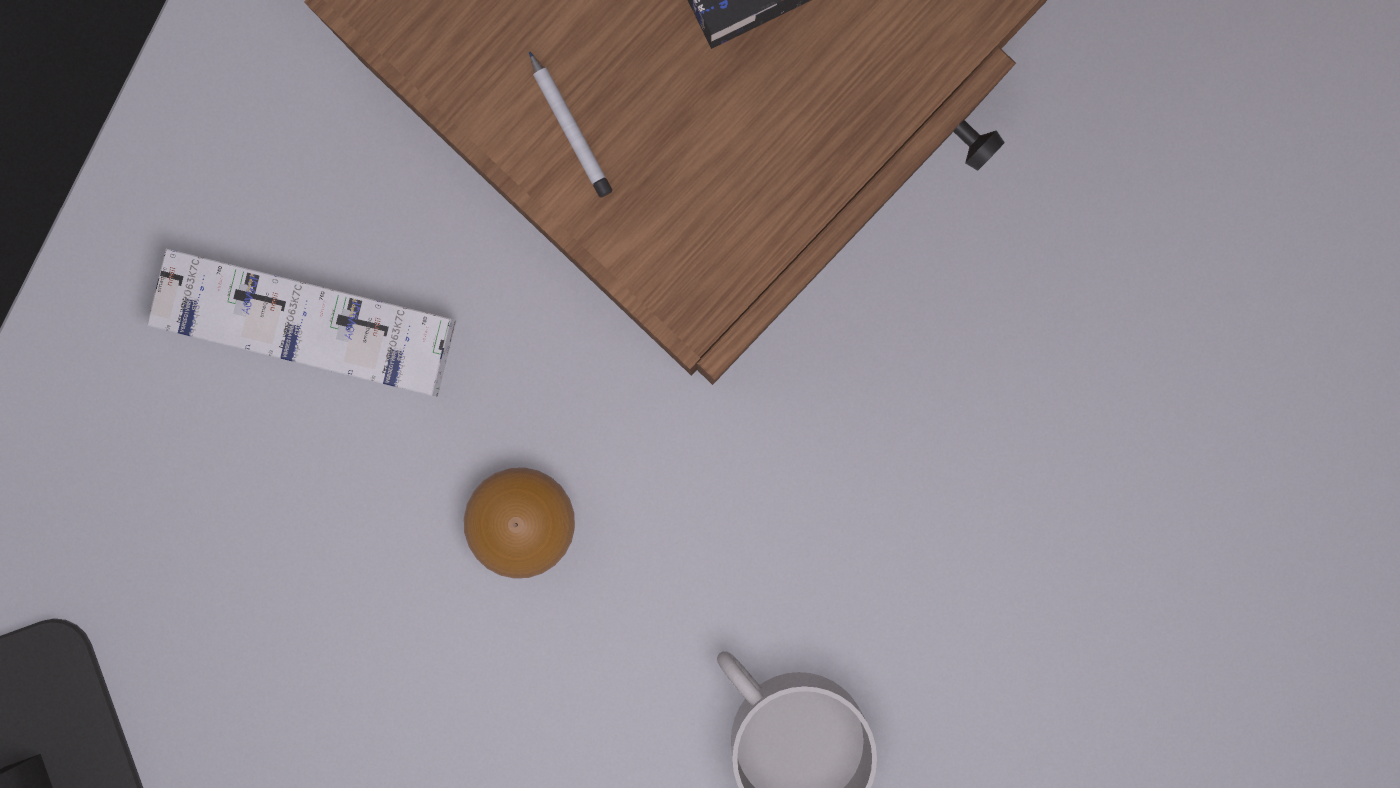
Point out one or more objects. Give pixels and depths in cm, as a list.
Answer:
- box (301, 322): 176.0 cm

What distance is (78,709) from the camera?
1788mm

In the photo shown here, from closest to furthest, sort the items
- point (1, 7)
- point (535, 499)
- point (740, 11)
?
point (740, 11)
point (535, 499)
point (1, 7)

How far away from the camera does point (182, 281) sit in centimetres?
176.1

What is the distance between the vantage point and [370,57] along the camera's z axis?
152.9cm

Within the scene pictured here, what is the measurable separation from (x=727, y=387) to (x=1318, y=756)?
0.46m

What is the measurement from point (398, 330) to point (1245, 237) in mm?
565

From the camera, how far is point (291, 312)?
1761 mm

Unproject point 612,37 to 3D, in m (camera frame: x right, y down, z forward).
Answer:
(-0.050, -0.202, 1.530)

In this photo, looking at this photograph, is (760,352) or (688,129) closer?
(688,129)

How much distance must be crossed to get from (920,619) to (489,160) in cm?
47.2

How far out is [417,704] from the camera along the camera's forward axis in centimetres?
179.8

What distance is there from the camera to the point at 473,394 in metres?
1.80

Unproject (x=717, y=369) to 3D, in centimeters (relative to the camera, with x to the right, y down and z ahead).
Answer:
(1.0, -1.4, 152.8)

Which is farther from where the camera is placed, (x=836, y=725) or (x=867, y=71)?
(x=836, y=725)

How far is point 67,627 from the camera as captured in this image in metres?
1.79

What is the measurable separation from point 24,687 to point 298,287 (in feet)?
1.06

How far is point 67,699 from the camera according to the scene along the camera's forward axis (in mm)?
1788
